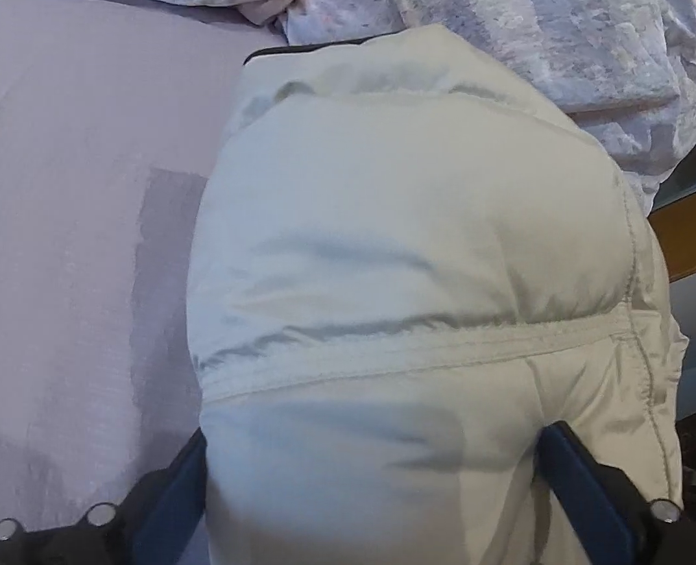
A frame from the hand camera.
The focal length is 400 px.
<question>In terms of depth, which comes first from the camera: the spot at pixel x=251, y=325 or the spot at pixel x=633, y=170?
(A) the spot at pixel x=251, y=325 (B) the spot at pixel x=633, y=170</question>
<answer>A</answer>
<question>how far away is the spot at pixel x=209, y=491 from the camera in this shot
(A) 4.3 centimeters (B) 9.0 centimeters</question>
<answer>B</answer>
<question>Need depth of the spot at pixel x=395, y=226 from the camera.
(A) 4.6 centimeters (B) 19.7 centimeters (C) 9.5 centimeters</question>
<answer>C</answer>
